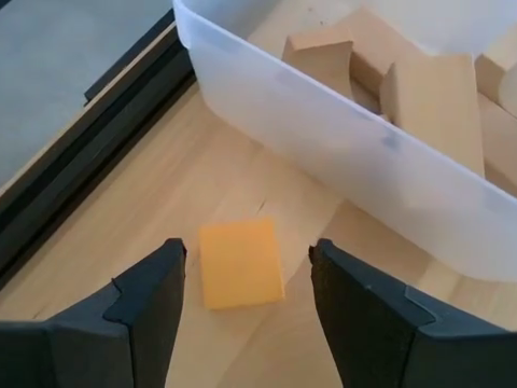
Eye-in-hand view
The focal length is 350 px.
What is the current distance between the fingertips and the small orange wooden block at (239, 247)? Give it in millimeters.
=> About 30 millimeters.
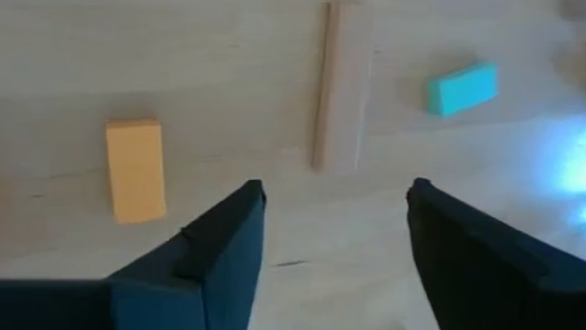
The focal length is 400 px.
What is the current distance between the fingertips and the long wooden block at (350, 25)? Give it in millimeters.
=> About 198 millimeters.
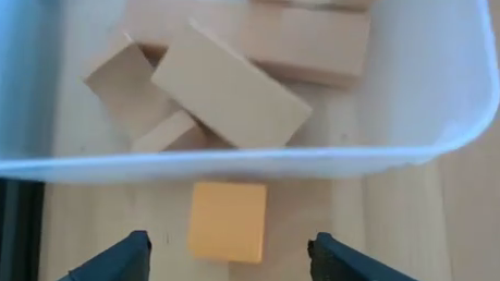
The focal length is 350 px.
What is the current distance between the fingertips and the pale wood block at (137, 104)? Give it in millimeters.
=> About 94 millimeters.
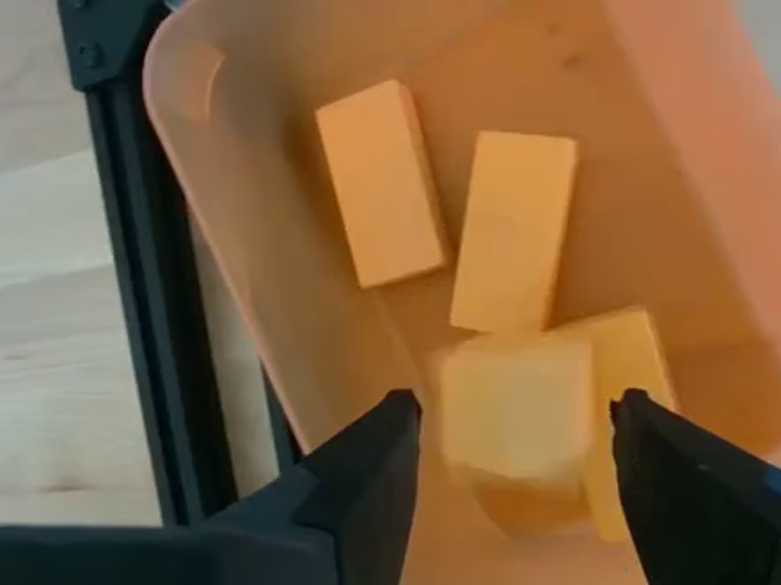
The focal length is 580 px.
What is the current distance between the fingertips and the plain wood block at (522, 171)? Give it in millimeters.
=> About 90 millimeters.
